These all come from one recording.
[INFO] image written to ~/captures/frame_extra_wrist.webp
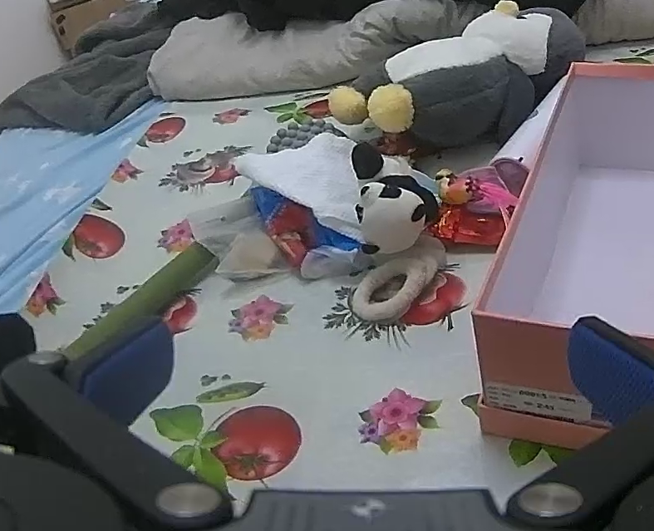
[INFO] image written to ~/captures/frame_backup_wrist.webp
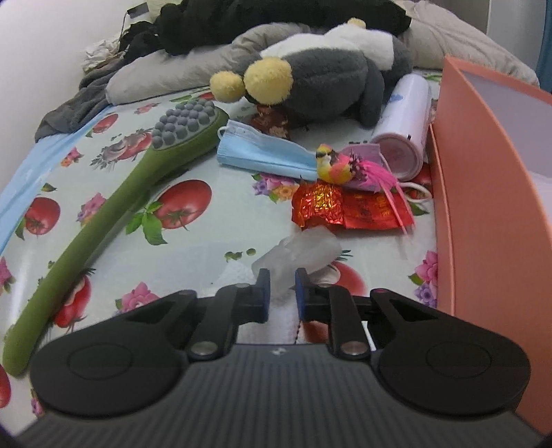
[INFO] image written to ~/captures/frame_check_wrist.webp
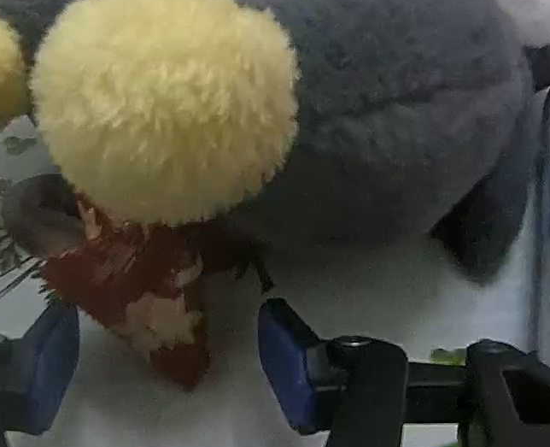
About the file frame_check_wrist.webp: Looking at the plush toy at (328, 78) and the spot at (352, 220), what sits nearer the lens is the plush toy at (328, 78).
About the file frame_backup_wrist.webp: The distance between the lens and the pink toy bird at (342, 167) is 8.5 inches.
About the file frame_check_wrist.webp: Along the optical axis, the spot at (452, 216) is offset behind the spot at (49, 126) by 3.8 inches.
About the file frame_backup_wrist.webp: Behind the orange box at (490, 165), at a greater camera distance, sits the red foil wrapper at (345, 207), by 4.5 inches.
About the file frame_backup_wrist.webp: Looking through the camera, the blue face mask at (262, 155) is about 10.4 inches away.
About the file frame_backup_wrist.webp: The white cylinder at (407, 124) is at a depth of 8.6 inches.
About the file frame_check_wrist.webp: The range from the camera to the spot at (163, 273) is 6.6 inches.
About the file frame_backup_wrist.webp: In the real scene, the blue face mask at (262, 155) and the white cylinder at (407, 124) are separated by 6.0 inches, point to point.
